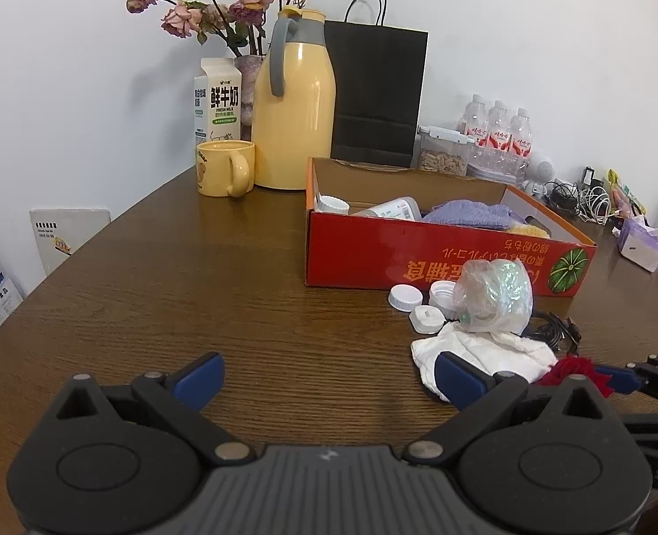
<question>If you measured straight from the red box @ column 447, row 261 to the white bottle @ column 388, row 208 with a ruler, what would you get (inches)?</question>
<answer>3.1</answer>
<question>Camera distance of the white bottle @ column 388, row 208 (inches)?</question>
<answer>12.5</answer>
<question>How much is the distance from the worktop @ column 253, row 296 to the spot at column 252, row 345 (inches)?</question>
<answer>2.3</answer>
<question>What's the distance from my viewpoint to the spot at column 364, row 359 (inches)?</question>
<answer>8.8</answer>
